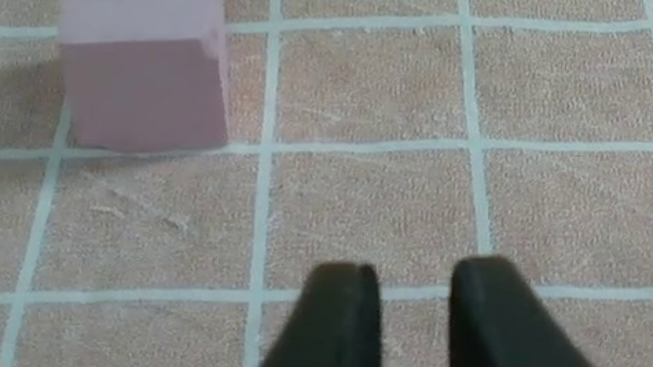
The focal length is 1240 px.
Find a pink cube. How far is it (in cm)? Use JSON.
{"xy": [143, 44], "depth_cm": 26.2}
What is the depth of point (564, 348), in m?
0.096
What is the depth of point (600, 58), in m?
0.307
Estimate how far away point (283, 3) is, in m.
0.321
